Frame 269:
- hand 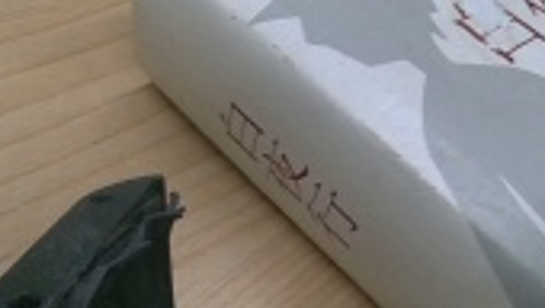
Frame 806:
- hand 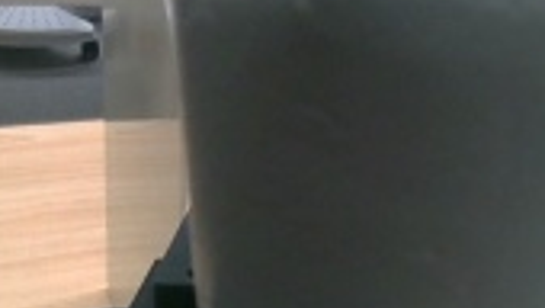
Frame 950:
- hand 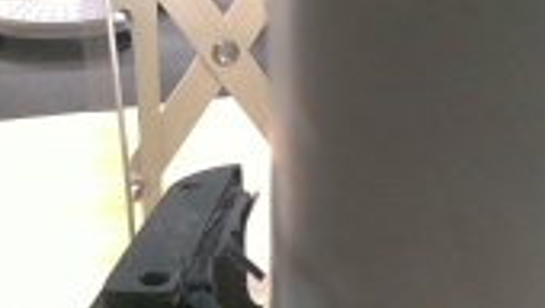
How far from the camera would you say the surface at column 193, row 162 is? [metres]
0.375 m
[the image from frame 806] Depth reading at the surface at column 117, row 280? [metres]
0.296 m
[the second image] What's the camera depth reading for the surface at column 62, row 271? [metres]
0.327 m
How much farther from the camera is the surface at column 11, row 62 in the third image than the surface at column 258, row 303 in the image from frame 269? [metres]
1.691 m
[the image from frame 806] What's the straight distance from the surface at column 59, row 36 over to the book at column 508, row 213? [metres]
1.915 m
